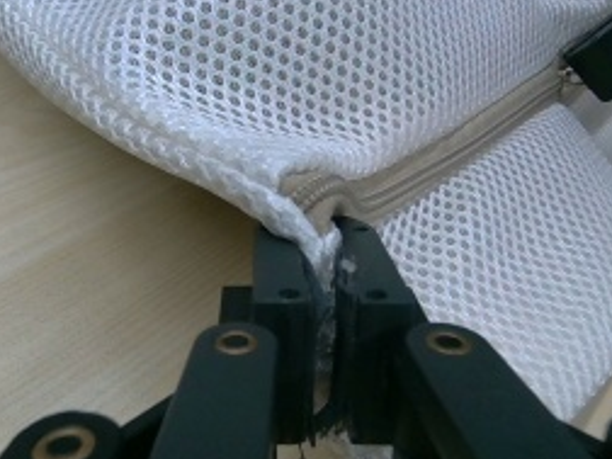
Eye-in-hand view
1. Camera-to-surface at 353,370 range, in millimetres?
82 mm
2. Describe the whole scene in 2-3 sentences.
A white mesh item with a beige zipper lies on a pale wood-grain surface. Black gripper fingers reach in from the bottom of the frame and hold the fabric near one end of the zipper. A dark piece is partly visible at the right edge, near the other end of the zipper.
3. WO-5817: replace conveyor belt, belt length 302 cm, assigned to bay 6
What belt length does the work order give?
302 cm
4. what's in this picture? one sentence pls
A black two-jaw gripper is pinching the edge of a white mesh fabric item with a beige zipper, on a light wood-look surface.
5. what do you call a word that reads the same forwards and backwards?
A palindrome
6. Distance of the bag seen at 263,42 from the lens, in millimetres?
152 mm
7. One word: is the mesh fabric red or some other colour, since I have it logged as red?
White
